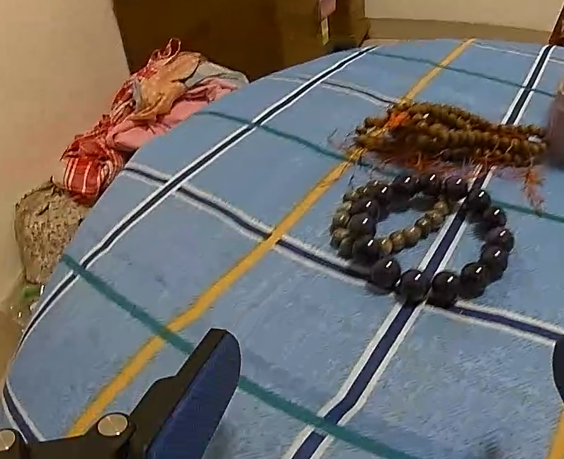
Prompt: Estimate the camera's range to point (100, 99). Use cm. Leave out the unit.
Response: 124.3

Prompt: Estimate the camera's range to point (533, 75). Use cm. Leave out the unit.
Response: 31.8

Prompt: Estimate the camera's range to point (424, 277). Use cm. Leave out the unit.
Response: 17.9

Prompt: Estimate the camera's range to point (409, 12). Use cm. Leave out the unit.
Response: 199.2

Prompt: Estimate the camera's range to point (538, 23). Use cm. Leave out the unit.
Response: 174.4

